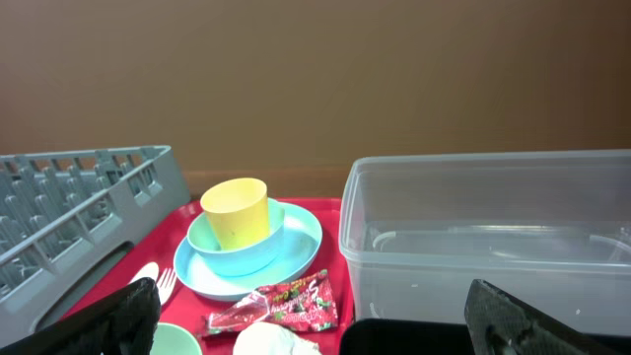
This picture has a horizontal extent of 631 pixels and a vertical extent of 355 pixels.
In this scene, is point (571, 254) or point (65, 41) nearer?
point (571, 254)

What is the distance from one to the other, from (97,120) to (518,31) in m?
0.822

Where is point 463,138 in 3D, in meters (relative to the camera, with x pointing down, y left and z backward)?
(-0.068, -0.271, -0.571)

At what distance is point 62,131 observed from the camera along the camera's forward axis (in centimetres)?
72.7

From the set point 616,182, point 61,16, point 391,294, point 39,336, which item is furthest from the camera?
point 61,16

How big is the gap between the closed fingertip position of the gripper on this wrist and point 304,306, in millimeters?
229

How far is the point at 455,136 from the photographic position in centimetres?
57.2

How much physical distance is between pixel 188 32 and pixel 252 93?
0.156 m

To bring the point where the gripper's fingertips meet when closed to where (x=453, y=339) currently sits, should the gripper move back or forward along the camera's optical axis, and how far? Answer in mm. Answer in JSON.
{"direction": "forward", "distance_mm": 147}

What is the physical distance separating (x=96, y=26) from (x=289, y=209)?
1.721 ft

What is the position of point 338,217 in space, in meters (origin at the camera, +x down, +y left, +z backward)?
(0.058, -0.037, -0.455)

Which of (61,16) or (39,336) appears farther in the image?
(61,16)

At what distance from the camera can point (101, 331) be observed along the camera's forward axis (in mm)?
70

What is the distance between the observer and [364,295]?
251mm

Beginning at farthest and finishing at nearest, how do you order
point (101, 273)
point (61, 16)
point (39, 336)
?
point (61, 16), point (101, 273), point (39, 336)

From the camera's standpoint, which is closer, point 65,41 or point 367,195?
point 367,195

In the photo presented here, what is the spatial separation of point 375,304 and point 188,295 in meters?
0.214

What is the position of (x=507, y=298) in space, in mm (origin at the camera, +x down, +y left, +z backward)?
(30, -48, -77)

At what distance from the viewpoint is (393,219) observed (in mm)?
413

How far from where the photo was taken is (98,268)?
0.378 meters

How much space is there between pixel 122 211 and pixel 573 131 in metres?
0.709

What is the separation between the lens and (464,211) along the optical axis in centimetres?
38.7

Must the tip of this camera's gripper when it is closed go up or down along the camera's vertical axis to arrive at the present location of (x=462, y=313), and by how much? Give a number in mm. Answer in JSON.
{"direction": "down", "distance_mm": 71}

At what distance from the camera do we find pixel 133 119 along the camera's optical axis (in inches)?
26.72

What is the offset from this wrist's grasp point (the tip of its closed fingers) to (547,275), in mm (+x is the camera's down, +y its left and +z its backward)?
(31, -156, -115)

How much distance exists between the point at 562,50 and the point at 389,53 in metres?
0.259

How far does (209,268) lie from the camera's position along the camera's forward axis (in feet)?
1.242
